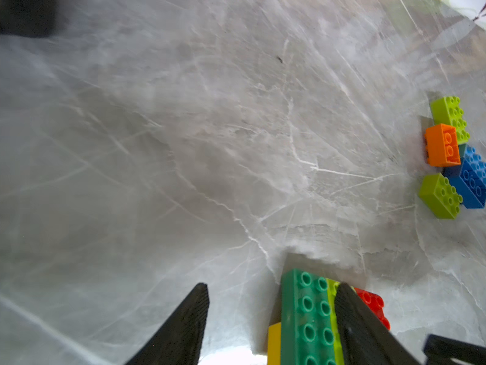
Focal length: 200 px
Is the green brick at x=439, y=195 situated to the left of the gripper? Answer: No.
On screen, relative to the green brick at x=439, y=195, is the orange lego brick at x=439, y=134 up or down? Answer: up
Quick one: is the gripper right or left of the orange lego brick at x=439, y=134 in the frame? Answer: left
